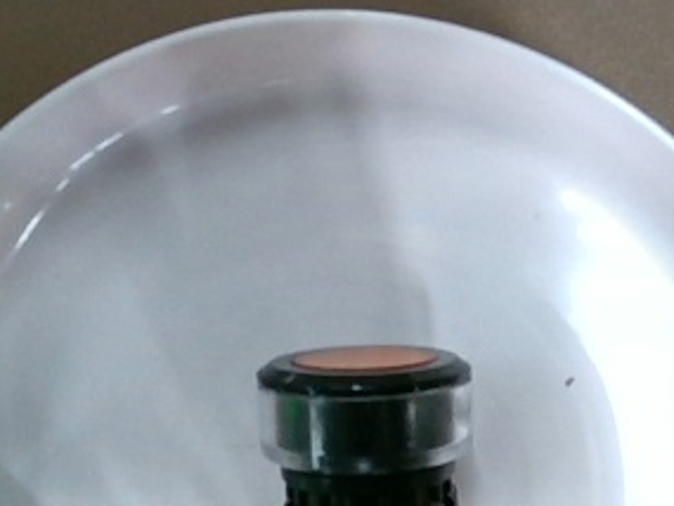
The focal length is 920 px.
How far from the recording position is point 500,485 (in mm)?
179

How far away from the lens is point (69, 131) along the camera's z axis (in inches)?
6.68

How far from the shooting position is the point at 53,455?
0.19m

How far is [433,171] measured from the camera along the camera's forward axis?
0.569ft

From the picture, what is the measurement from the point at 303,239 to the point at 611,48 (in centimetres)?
6.9

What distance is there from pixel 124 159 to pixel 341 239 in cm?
4.3

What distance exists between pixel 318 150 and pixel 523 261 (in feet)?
0.15

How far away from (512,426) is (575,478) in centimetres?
1.7

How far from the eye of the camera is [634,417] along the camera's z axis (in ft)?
0.57

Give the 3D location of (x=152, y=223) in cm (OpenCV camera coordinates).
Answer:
(-3.5, -0.6, 18.0)

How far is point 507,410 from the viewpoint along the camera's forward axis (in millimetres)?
178

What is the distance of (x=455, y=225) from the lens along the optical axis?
17.5cm

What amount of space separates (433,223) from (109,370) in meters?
0.07

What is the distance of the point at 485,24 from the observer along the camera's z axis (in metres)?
0.17

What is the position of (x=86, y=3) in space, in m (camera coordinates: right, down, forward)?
(-0.047, -0.047, 0.182)

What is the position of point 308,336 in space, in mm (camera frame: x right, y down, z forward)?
(-5, 17, 181)

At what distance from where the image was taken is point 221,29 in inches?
6.39

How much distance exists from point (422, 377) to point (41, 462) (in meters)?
0.09
